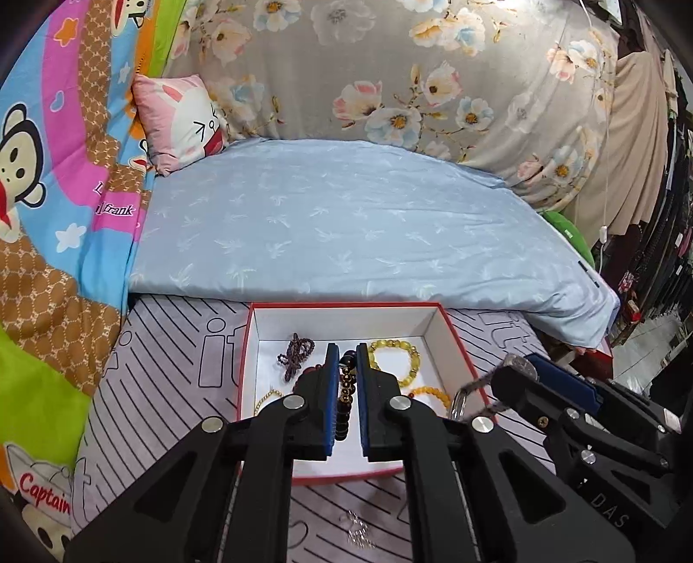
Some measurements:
Query: I need to know which of the red jewelry box at (459,346) and the blue quilt at (347,225) is farther from the camera.
[a] the blue quilt
[b] the red jewelry box
Result: [a]
Query: how far is the mat at (165,390) from the red jewelry box at (459,346) in real life
[a] 34 cm
[b] 63 cm
[c] 18 cm
[d] 10 cm
Result: [a]
Query: which is nearer, the pink pillow at (182,116) or the mat at (165,390)
[a] the mat
[b] the pink pillow
Result: [a]
